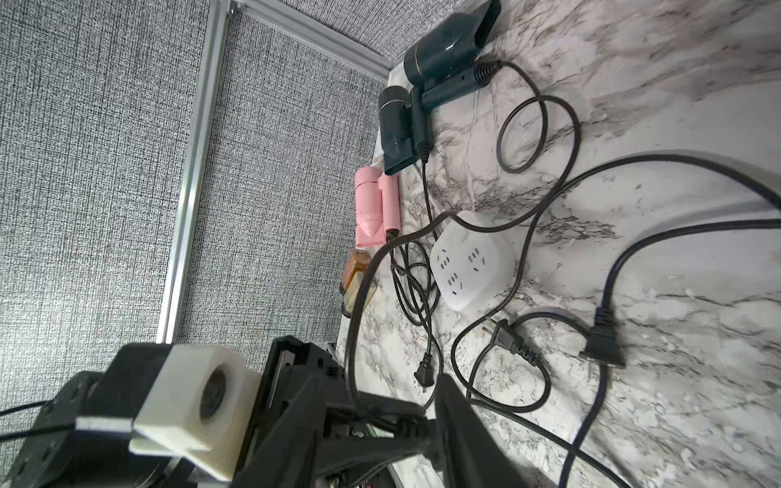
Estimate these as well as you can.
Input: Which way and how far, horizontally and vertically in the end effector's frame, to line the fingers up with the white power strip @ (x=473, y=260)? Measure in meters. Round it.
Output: Go 0.11 m to the right and 0.08 m down.
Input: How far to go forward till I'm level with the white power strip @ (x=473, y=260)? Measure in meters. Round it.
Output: 0.22 m more.
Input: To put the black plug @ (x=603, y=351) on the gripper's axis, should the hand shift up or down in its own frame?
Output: For pointing at the black plug @ (x=603, y=351), the required vertical shift in the end effector's frame is down.
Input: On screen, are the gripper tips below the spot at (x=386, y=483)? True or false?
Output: False.
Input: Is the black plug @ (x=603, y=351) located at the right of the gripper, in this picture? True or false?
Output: True.
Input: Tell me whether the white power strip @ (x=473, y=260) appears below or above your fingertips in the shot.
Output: The white power strip @ (x=473, y=260) appears above the fingertips in the shot.
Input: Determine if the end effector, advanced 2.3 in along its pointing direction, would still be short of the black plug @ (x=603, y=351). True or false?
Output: True.
